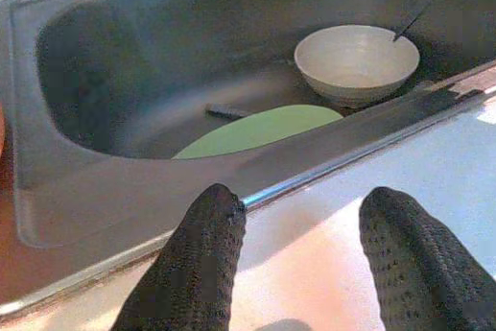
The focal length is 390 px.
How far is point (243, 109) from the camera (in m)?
0.528
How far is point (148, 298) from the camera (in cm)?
6.5
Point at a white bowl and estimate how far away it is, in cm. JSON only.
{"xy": [353, 64], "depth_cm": 51.7}
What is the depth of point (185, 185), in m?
0.169
